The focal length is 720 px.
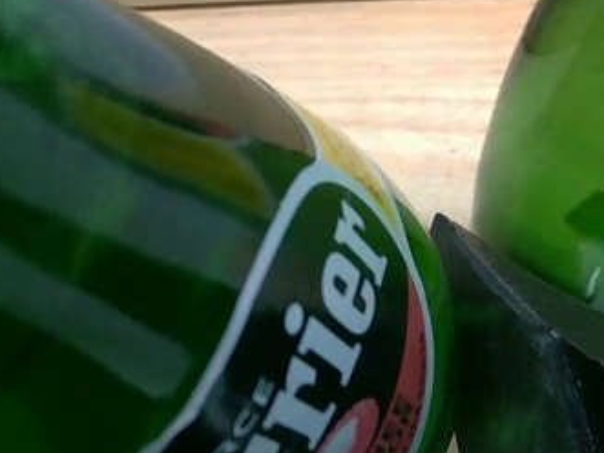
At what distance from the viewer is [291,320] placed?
7.6 cm

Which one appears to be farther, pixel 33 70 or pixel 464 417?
pixel 464 417

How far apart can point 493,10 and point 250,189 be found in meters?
0.226

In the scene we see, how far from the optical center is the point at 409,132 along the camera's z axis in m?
0.230

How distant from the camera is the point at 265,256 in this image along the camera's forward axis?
7.4 centimetres

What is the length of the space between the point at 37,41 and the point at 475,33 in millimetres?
228

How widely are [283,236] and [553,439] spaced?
0.037m

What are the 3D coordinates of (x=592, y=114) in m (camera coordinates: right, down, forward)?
(0.049, -0.019, 0.121)

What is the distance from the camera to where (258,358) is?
73mm

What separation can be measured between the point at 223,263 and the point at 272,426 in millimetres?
18

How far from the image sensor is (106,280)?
0.061m

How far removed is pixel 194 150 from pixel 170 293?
0.014 m

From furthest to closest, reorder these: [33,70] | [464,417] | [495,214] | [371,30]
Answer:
1. [371,30]
2. [495,214]
3. [464,417]
4. [33,70]

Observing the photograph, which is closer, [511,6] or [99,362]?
[99,362]

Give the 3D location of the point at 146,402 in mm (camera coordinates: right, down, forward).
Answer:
(-14, 15, 65)

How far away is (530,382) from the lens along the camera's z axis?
0.289 feet

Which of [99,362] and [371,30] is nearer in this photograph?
[99,362]

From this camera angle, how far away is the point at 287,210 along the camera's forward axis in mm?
79

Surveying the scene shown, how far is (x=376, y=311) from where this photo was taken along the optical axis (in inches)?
3.52

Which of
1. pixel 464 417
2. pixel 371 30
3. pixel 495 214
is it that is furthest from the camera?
pixel 371 30

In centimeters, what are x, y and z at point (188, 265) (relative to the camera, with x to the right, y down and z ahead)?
(-1.1, 0.4, 6.7)

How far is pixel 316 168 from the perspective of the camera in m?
0.088
